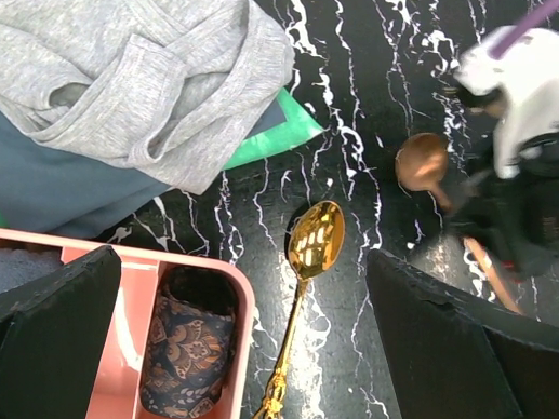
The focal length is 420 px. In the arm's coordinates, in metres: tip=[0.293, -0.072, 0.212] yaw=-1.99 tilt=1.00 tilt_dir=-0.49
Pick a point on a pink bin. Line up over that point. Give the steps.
Pink bin: at (116, 413)
Spot straight below the gripper: (226, 258)
Gap right in the image ≈ -0.071 m
Gap up in the image ≈ -0.108 m
Image right, in the arm's axes = (cos(yaw), sin(yaw)) = (cos(-1.99), sin(-1.99)) = (-0.407, -0.913)
Image up, in the arm's axes = (-sin(yaw), cos(yaw)) = (0.913, -0.407)
Move = gap right × image right + gap up × image up = -0.071 × (-0.407, -0.913) + (-0.108) × (0.913, -0.407) = (-0.070, 0.109) m
New position = tip + move = (0.293, -0.072) + (-0.070, 0.109) = (0.223, 0.037) m
Distance to move = √((-0.070)² + 0.109²) = 0.130 m
Lined up to begin with (within 0.02 m)? 0.130 ≥ 0.02, so no
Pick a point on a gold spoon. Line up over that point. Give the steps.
Gold spoon: at (316, 243)
Spot straight below the gripper: (226, 258)
Gap right in the image ≈ 0.073 m
Gap up in the image ≈ 0.012 m
Image right, in the arm's axes = (cos(yaw), sin(yaw)) = (cos(-1.99), sin(-1.99)) = (-0.407, -0.913)
Image up, in the arm's axes = (-sin(yaw), cos(yaw)) = (0.913, -0.407)
Move = gap right × image right + gap up × image up = 0.073 × (-0.407, -0.913) + 0.012 × (0.913, -0.407) = (-0.019, -0.072) m
New position = tip + move = (0.293, -0.072) + (-0.019, -0.072) = (0.274, -0.144) m
Distance to move = √((-0.019)² + (-0.072)²) = 0.074 m
Lined up to begin with (within 0.02 m)? 0.074 ≥ 0.02, so no
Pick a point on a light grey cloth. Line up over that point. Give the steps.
Light grey cloth: at (125, 53)
Spot straight below the gripper: (226, 258)
Gap right in the image ≈ -0.073 m
Gap up in the image ≈ 0.142 m
Image right, in the arm's axes = (cos(yaw), sin(yaw)) = (cos(-1.99), sin(-1.99)) = (-0.407, -0.913)
Image up, in the arm's axes = (-sin(yaw), cos(yaw)) = (0.913, -0.407)
Move = gap right × image right + gap up × image up = -0.073 × (-0.407, -0.913) + 0.142 × (0.913, -0.407) = (0.159, 0.009) m
New position = tip + move = (0.293, -0.072) + (0.159, 0.009) = (0.452, -0.063) m
Distance to move = √(0.159² + 0.009²) = 0.159 m
Lined up to begin with (within 0.02 m)? 0.159 ≥ 0.02, so no
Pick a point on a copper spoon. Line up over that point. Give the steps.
Copper spoon: at (421, 157)
Spot straight below the gripper: (226, 258)
Gap right in the image ≈ 0.165 m
Gap up in the image ≈ 0.087 m
Image right, in the arm's axes = (cos(yaw), sin(yaw)) = (cos(-1.99), sin(-1.99)) = (-0.407, -0.913)
Image up, in the arm's axes = (-sin(yaw), cos(yaw)) = (0.913, -0.407)
Move = gap right × image right + gap up × image up = 0.165 × (-0.407, -0.913) + 0.087 × (0.913, -0.407) = (0.012, -0.186) m
New position = tip + move = (0.293, -0.072) + (0.012, -0.186) = (0.305, -0.258) m
Distance to move = √(0.012² + (-0.186)²) = 0.186 m
Lined up to begin with (within 0.02 m)? 0.186 ≥ 0.02, so no
